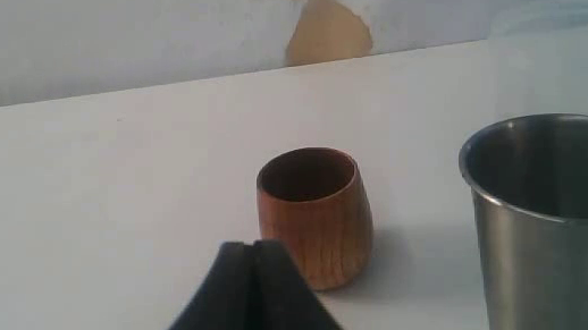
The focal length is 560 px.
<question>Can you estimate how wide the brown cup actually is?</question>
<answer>69 millimetres.</answer>
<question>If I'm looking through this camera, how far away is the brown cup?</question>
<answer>322 millimetres.</answer>
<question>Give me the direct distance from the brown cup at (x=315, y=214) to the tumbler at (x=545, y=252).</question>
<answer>126 millimetres.</answer>
